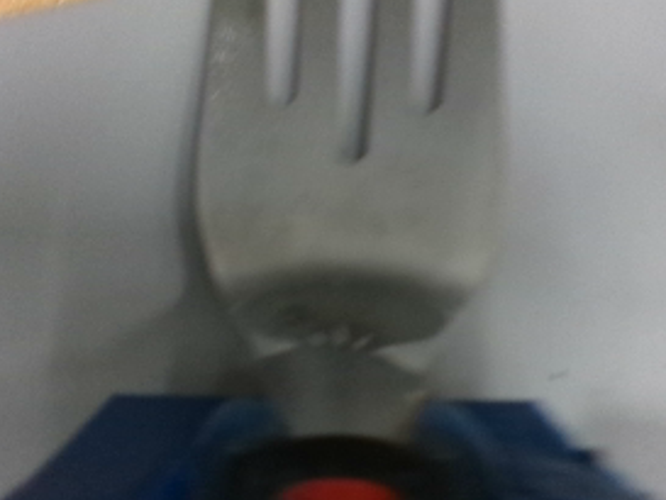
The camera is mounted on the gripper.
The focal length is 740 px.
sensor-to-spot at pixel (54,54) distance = 0.109 m
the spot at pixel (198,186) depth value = 0.101 m
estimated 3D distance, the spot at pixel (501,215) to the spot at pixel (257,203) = 0.035 m
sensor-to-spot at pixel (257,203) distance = 0.100 m
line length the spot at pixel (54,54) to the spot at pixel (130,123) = 0.015 m
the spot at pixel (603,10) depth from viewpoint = 0.114 m
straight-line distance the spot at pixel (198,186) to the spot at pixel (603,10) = 0.068 m
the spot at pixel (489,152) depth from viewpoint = 0.104 m
